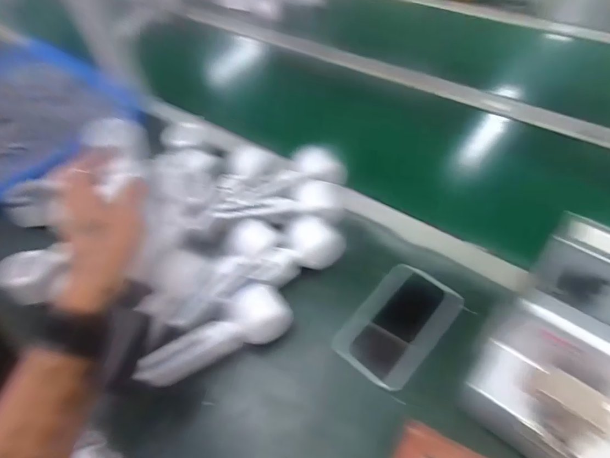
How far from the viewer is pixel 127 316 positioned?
1.047ft

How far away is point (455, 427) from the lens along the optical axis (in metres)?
0.384

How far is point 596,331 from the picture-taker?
290mm

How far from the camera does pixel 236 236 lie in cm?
48.5

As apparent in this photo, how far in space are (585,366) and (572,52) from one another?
4.176 feet

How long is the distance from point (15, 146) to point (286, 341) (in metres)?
0.570

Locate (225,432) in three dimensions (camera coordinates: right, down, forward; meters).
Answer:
(-0.085, 0.215, 0.401)

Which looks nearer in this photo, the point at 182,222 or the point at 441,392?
the point at 441,392

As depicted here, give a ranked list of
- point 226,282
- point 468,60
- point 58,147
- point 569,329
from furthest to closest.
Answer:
point 468,60, point 58,147, point 226,282, point 569,329

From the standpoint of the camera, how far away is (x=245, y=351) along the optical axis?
430 millimetres

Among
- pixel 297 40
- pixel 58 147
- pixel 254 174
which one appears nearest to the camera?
pixel 254 174

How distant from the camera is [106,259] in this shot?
344 mm

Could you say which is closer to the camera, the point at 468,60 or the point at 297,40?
the point at 297,40

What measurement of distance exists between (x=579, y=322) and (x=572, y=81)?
1.274 m

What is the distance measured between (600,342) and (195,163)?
0.499 m

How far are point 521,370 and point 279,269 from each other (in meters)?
0.269

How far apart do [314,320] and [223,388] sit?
0.423ft

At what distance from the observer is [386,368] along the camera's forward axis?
0.419 metres

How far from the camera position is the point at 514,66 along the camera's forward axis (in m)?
1.335

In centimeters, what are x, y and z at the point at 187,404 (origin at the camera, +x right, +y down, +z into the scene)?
(-12.9, 19.2, 41.4)

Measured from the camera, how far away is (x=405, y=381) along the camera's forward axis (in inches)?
16.10

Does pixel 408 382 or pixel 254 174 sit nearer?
pixel 408 382

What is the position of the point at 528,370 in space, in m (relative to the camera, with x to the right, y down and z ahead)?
(0.194, 0.123, 0.329)
